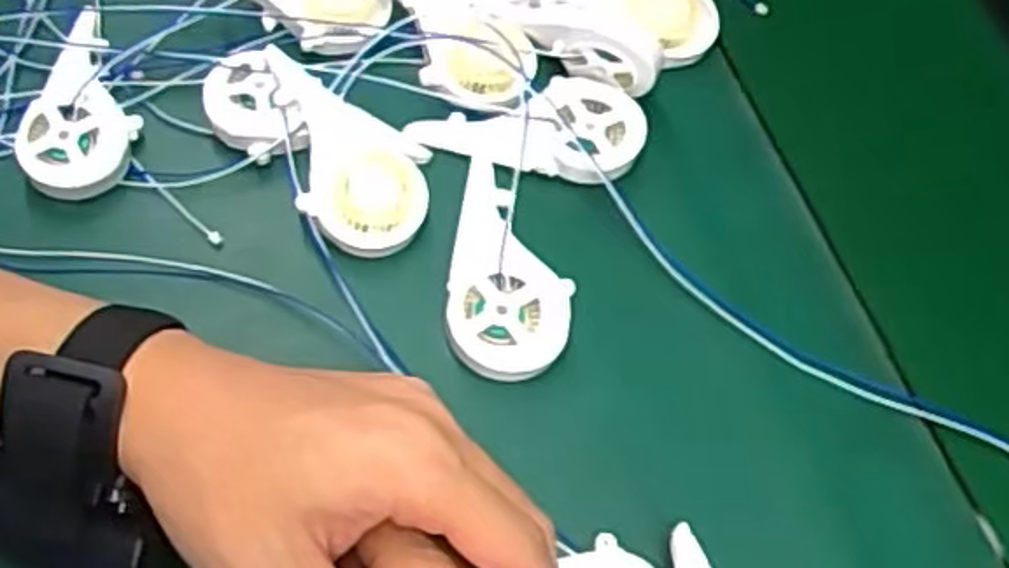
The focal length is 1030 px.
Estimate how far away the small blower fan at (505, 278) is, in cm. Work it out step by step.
Edge pixels: (494, 166), (476, 375)
Actual size ≈ 8.0 cm
Apparent size = √((494 - 476)² + (375 - 166)²) = 210 px
Distance = focal length · actual size / apparent size = 1030 · 8.0 / 210 = 39.2 cm
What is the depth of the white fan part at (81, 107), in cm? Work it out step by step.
Edge pixels: (100, 16), (18, 166)
Actual size ≈ 7.1 cm
Apparent size = √((100 - 18)² + (166 - 16)²) = 171 px
Distance = focal length · actual size / apparent size = 1030 · 7.1 / 171 = 42.8 cm
